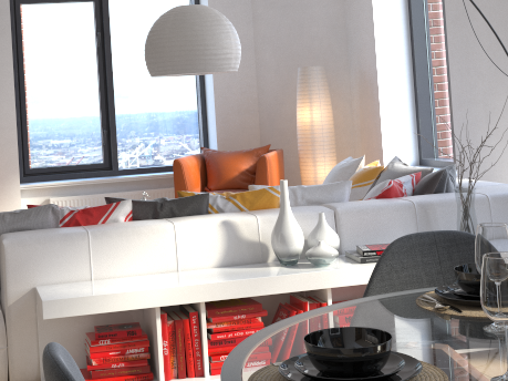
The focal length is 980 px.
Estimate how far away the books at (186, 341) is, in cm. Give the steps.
Edge pixels: (179, 307), (191, 377)
Real size ≈ 32.2 cm
Apparent size = √((191 − 179)² + (377 − 307)²) = 71 px
Depth = focal length × real size / apparent size = 980 × 32.2 / 71 = 444.5 cm
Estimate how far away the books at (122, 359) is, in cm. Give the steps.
Edge pixels: (86, 362), (149, 359)
Real size ≈ 28.4 cm
Apparent size = √((149 − 86)² + (362 − 359)²) = 63 px
Depth = focal length × real size / apparent size = 980 × 28.4 / 63 = 441.8 cm
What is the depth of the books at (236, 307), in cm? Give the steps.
Edge pixels: (206, 311), (266, 310)
Real size ≈ 27.7 cm
Apparent size = √((266 − 206)² + (311 − 310)²) = 60 px
Depth = focal length × real size / apparent size = 980 × 27.7 / 60 = 452.4 cm
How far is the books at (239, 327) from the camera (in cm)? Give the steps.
Edge pixels: (206, 331), (263, 323)
Real size ≈ 26.3 cm
Apparent size = √((263 − 206)² + (331 − 323)²) = 58 px
Depth = focal length × real size / apparent size = 980 × 26.3 / 58 = 444.4 cm
